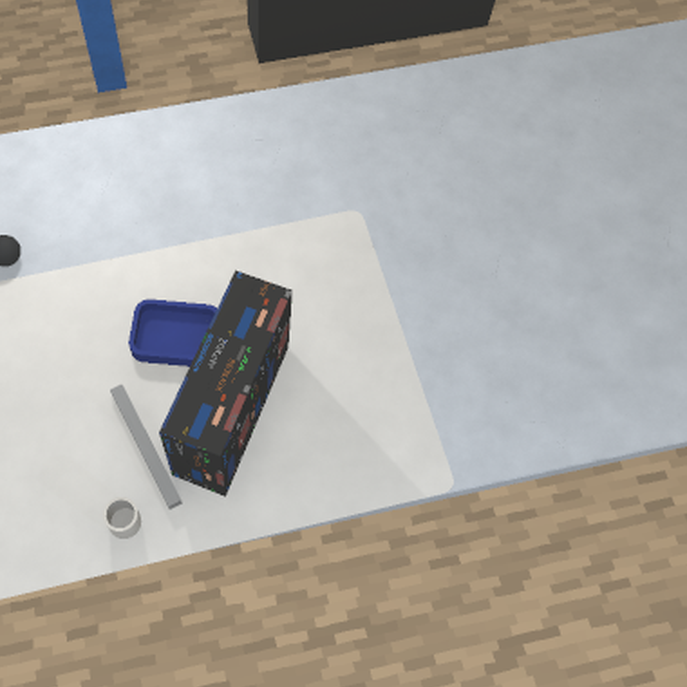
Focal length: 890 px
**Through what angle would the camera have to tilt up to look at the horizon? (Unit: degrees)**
65

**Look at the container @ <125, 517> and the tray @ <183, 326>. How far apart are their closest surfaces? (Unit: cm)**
18.6

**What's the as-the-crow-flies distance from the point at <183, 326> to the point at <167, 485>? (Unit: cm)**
21.5

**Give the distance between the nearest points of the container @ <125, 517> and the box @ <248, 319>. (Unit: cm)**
5.8

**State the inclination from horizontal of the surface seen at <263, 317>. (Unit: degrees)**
0

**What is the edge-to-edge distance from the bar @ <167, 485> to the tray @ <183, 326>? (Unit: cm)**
4.1

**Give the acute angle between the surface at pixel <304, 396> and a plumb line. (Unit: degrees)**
90

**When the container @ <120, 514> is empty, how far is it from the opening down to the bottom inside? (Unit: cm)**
3.6

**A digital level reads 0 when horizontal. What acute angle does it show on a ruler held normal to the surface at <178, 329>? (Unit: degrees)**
90

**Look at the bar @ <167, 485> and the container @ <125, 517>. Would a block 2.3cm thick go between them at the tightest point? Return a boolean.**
True

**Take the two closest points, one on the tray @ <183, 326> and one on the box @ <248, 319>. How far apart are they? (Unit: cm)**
1.0

